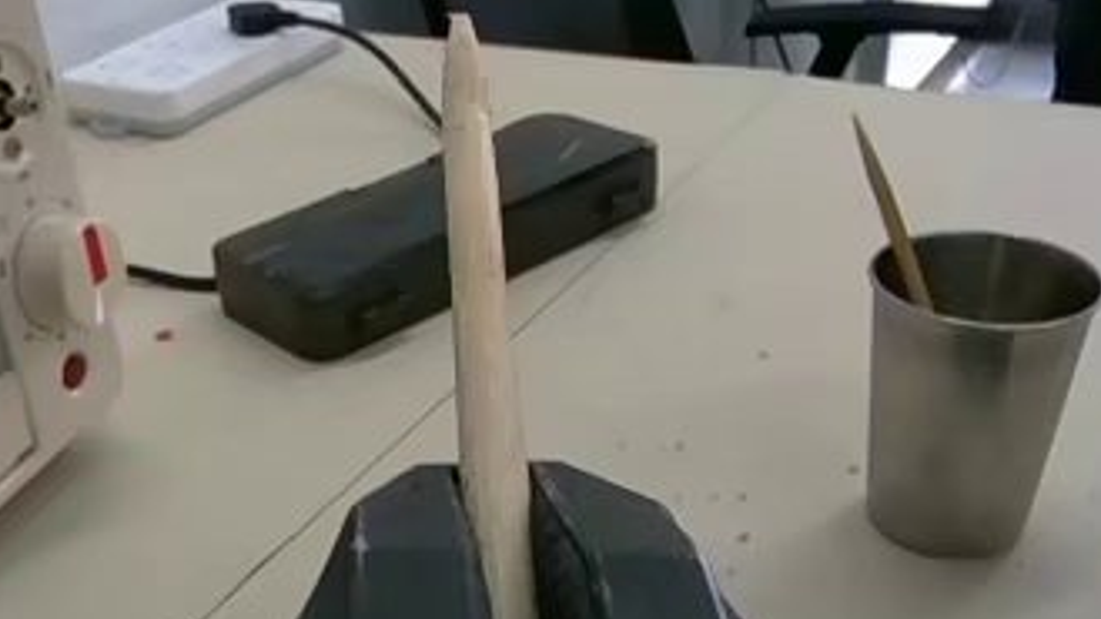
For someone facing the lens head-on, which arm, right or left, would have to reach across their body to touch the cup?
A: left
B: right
B: right
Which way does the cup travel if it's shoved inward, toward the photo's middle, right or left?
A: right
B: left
B: left
